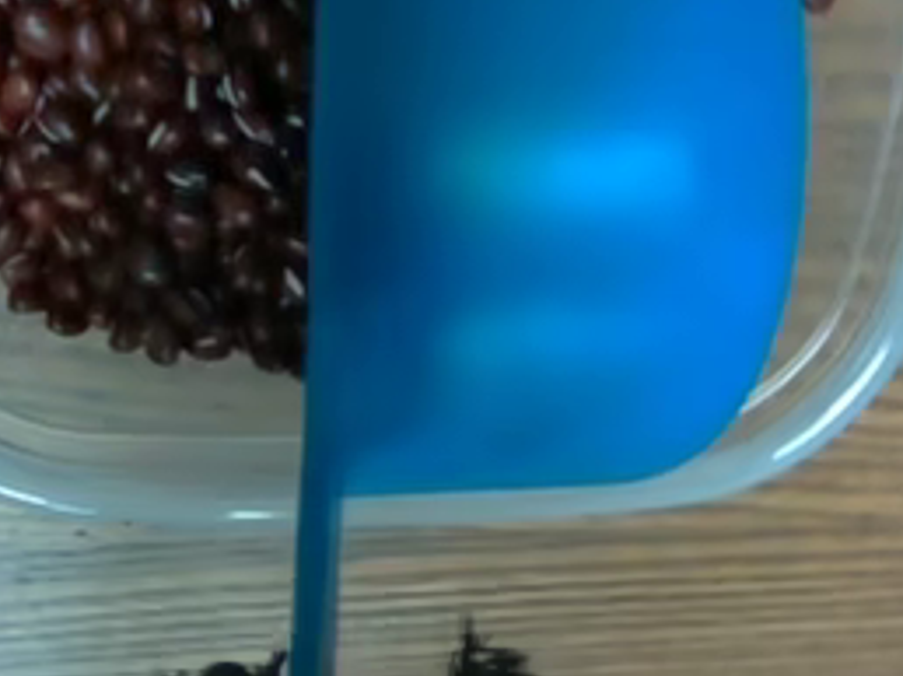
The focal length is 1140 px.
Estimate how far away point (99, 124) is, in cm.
16.6
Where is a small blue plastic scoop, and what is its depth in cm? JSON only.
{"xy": [561, 15], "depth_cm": 10.4}
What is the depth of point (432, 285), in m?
0.10
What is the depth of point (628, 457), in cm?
11.9
